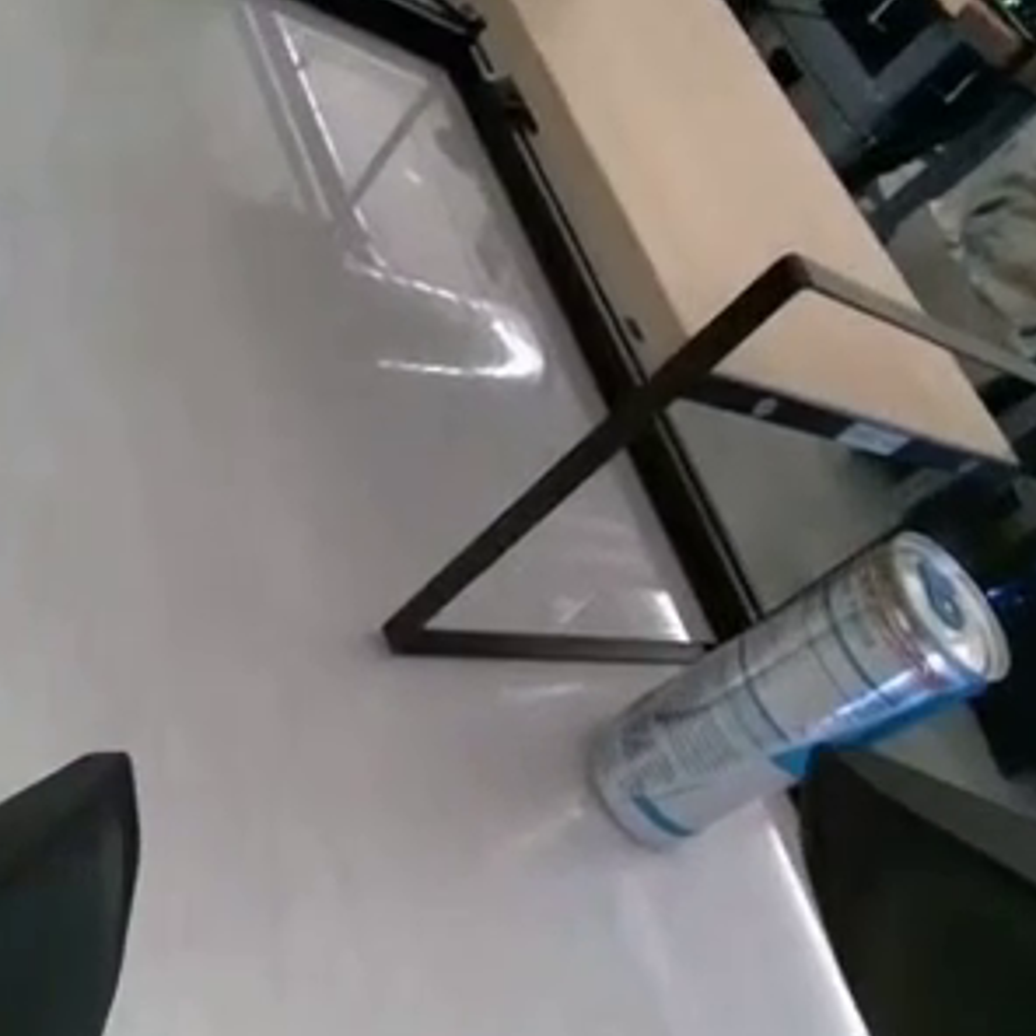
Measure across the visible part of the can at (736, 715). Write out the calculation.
Real span: about 14.0 cm
Endpoints: (593, 787), (982, 593)
Apparent span = sqrt((982 - 593)^2 + (787 - 593)^2) = 435 px
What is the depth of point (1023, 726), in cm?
264.2
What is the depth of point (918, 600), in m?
0.330
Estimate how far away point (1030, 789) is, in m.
2.696
